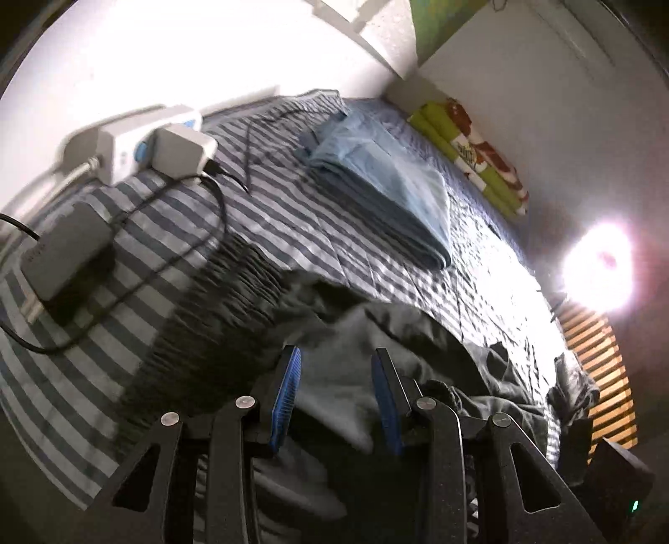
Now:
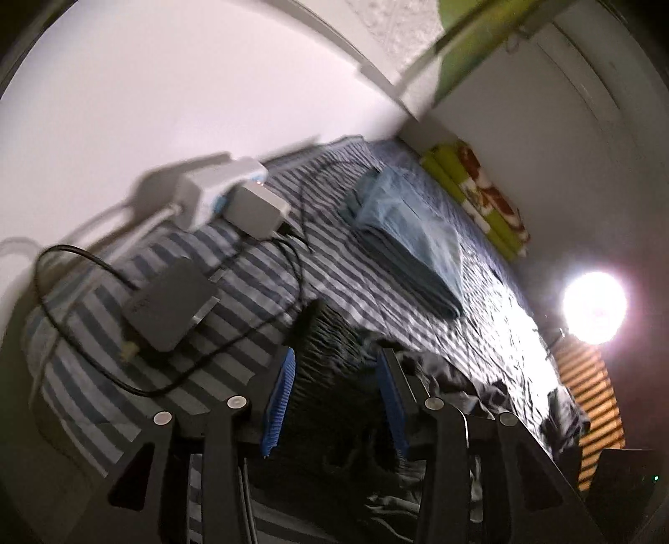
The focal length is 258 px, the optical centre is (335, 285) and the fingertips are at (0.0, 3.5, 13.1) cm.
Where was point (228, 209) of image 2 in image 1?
[154, 157]
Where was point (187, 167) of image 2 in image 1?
[111, 122]
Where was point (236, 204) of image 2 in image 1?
[161, 150]
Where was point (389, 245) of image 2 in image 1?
[351, 183]
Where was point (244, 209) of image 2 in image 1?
[167, 152]
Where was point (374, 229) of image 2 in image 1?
[331, 164]
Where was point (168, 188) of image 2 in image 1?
[94, 147]
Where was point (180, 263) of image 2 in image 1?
[80, 209]
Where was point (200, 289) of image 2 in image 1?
[92, 232]
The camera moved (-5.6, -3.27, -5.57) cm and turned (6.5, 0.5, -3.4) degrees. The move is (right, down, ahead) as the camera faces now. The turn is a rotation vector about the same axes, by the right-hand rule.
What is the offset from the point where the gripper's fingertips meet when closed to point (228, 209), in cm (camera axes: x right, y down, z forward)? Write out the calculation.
Same point in image 1: (154, 157)
Lens distortion: too large to triangulate
Depth ≈ 24.4 cm
Right of the camera ≈ -11.2 cm
Down from the camera ≈ -7.9 cm
From the fingertips = (right, down, depth) - fingertips = (-11.2, -7.9, 24.4) - (0.0, 3.5, 13.1) = (-11.2, -11.4, 11.3) cm
Would closing now pinch that exact spot? no
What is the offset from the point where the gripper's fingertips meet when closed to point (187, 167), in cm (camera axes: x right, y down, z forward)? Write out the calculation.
Same point in image 1: (111, 122)
Lens distortion: too large to triangulate
Depth ≈ 21.3 cm
Right of the camera ≈ -15.1 cm
Down from the camera ≈ -12.1 cm
From the fingertips = (right, down, depth) - fingertips = (-15.1, -12.1, 21.3) - (0.0, 3.5, 13.1) = (-15.1, -15.6, 8.2) cm
Would closing now pinch that exact spot? no
